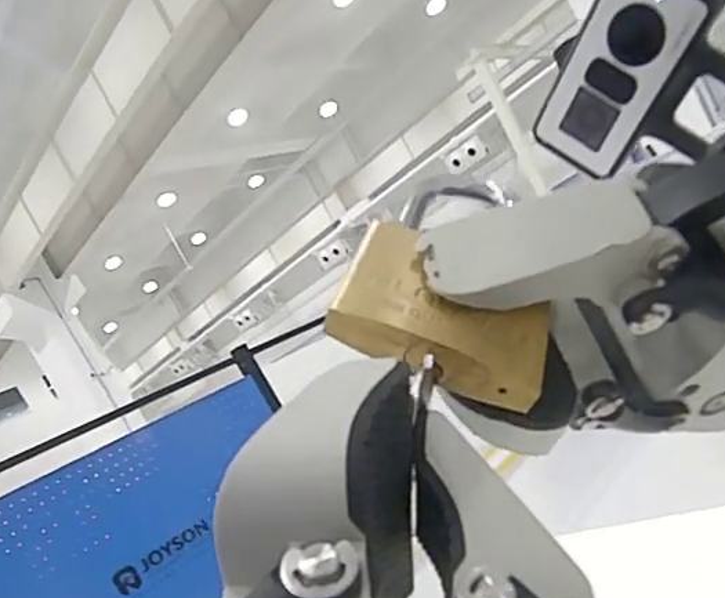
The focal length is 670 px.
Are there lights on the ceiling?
Yes, several round ones.
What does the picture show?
Robotic grippers hold a brass-coloured padlock and a key at its keyhole in a bright, white industrial hall with a blue banner.
Distance from point column 519, row 473 to the small silver key at column 426, row 376? I need it in metres.
3.24
How far into the scene is point column 646, row 442, counting from the camera? I need it in metres.
2.68
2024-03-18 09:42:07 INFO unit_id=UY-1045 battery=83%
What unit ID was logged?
The logged unit ID is UY-1045.
Can you tell me which is farther away, the small silver key at column 426, row 376 or point column 624, row 497?
point column 624, row 497
whats closer to the camera point column 624, row 485 or point column 79, row 594
point column 79, row 594
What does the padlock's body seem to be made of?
It seems to be made of brass or a similar gold-coloured metal.
